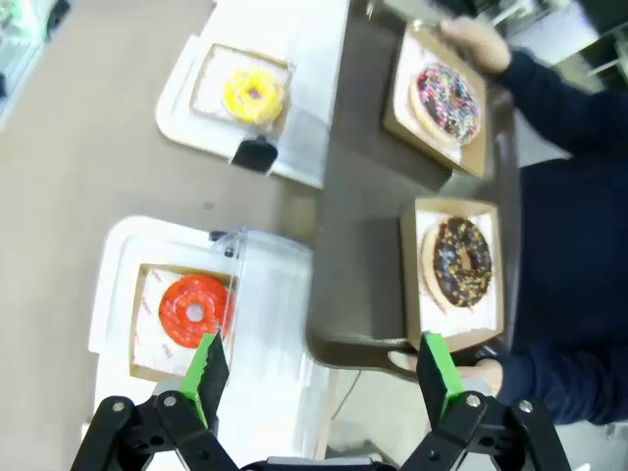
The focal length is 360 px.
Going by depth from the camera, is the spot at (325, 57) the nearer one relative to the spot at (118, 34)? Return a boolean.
False
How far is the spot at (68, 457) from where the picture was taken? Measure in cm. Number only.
33.6
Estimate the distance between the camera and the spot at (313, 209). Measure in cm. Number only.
53.6
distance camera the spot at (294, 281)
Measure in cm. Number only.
49.2
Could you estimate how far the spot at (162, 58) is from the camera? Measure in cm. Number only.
47.2
